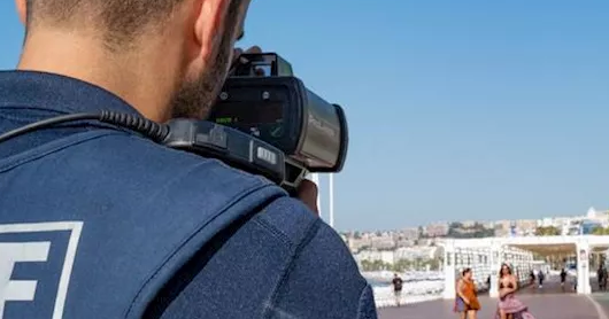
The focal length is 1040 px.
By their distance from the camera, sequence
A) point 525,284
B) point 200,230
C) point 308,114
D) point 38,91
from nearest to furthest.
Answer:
point 200,230, point 38,91, point 308,114, point 525,284

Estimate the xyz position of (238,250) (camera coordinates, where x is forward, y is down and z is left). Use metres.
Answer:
(1.10, 0.10, 0.07)

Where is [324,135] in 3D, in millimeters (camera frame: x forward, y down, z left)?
(1904, -43, -37)

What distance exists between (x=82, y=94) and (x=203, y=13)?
0.19 metres

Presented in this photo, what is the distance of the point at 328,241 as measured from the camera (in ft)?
3.77

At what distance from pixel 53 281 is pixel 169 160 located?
0.18m

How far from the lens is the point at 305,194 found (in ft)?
5.64

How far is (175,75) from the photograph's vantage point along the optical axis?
4.47 ft

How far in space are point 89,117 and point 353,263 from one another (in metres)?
0.35

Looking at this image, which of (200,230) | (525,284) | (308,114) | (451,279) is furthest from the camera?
(525,284)

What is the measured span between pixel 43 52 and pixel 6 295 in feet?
1.18

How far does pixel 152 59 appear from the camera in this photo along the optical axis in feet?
4.42

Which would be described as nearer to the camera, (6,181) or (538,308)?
(6,181)

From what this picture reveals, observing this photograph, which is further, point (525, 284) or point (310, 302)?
point (525, 284)

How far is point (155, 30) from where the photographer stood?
1325 millimetres

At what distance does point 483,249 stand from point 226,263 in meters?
67.7

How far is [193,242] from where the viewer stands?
3.54 feet

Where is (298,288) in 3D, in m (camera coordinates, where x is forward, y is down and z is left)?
(1.10, 0.14, 0.01)

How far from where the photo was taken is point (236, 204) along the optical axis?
1106 mm

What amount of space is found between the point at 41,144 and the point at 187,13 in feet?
0.85

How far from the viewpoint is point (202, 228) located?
108cm

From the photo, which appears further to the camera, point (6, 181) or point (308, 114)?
point (308, 114)

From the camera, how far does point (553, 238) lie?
6219 cm
